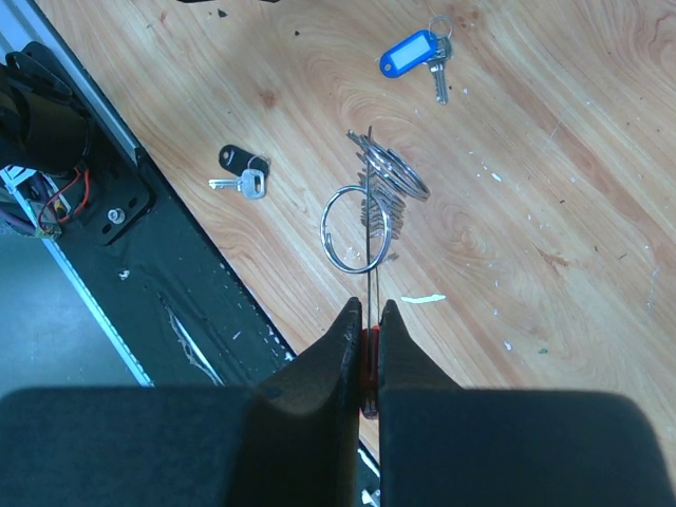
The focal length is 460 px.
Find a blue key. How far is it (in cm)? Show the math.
Location: (410, 53)
Edge pixels: (381, 71), (436, 36)
Span in the image = sqrt((436 - 381)^2 + (71 - 36)^2) = 65 px
Real span: about 4.9 cm
Depth = focal length * real span / span in the image = 460 * 4.9 / 65 = 34.7 cm
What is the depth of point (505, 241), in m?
0.337
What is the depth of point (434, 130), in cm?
34.9
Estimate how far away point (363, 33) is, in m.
0.361
